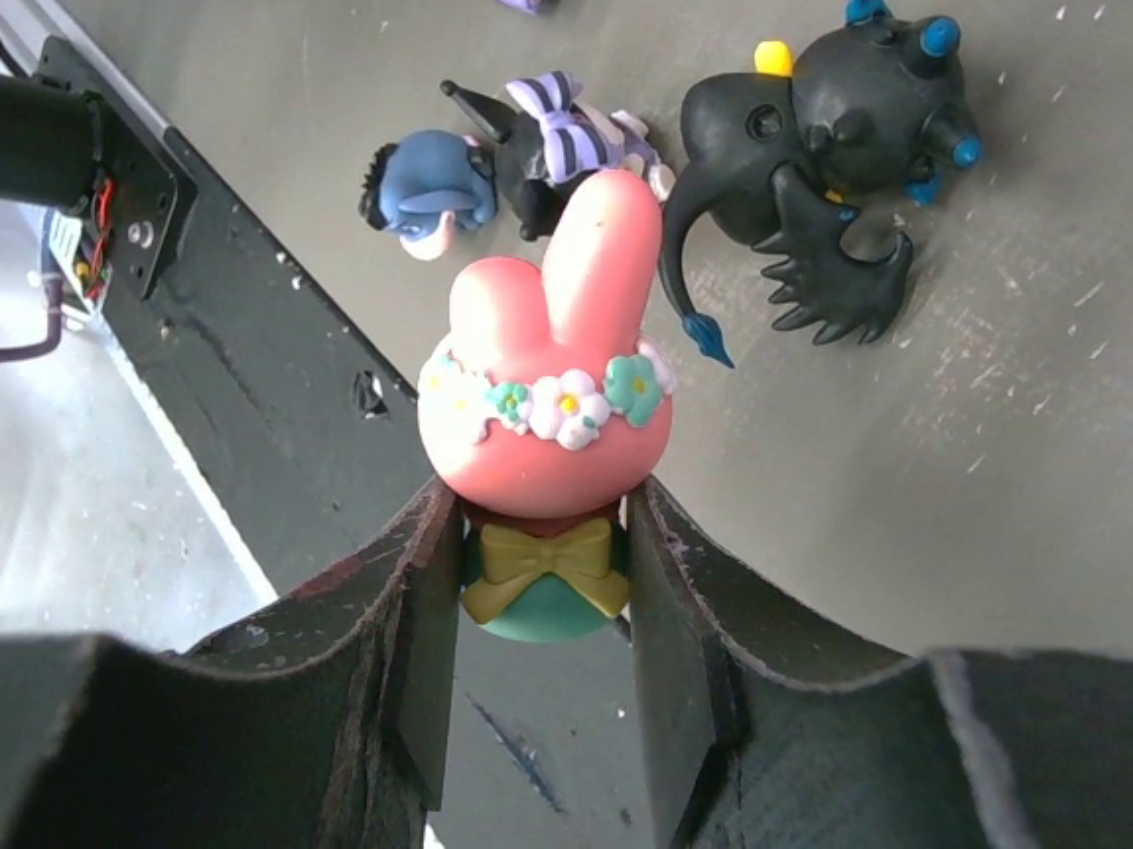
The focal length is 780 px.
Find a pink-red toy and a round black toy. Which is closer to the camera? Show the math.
Pink-red toy: at (544, 406), depth: about 11.5 cm
Round black toy: at (860, 119), depth: about 15.7 cm
Depths: 11.5 < 15.7
Closer: pink-red toy
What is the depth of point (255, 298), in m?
0.342
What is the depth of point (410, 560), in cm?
9.9
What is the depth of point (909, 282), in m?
0.181
